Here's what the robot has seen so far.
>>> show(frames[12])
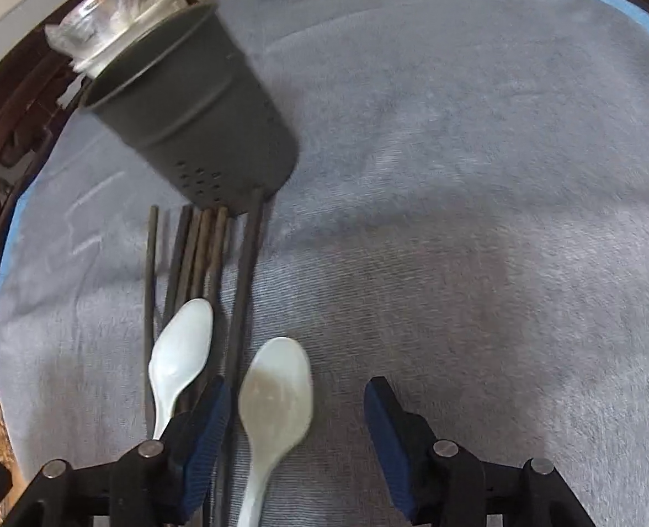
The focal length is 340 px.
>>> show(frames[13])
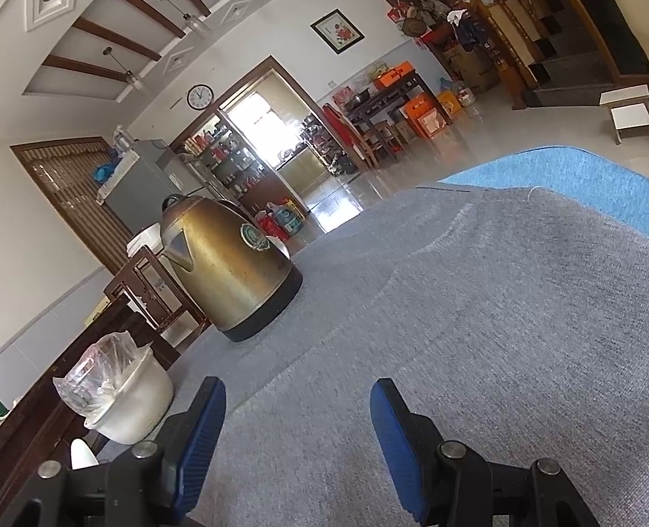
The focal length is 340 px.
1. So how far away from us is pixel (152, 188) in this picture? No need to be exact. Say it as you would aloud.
Two hundred sixty-one centimetres.
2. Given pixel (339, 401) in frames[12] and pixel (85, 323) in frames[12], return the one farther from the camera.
Pixel (85, 323) in frames[12].
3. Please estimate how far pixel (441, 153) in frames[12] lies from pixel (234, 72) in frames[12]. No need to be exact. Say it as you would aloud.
Ten centimetres.
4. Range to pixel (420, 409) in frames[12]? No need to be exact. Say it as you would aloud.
Ten centimetres.
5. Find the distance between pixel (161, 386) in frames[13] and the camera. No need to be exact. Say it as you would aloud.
Forty-six centimetres.
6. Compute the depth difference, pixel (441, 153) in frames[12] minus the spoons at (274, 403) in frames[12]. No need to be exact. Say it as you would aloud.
Three centimetres.
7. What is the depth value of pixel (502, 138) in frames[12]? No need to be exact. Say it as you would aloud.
Fourteen centimetres.
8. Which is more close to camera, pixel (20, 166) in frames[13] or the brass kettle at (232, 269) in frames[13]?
The brass kettle at (232, 269) in frames[13].
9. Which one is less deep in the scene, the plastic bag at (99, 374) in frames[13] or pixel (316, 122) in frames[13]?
The plastic bag at (99, 374) in frames[13].
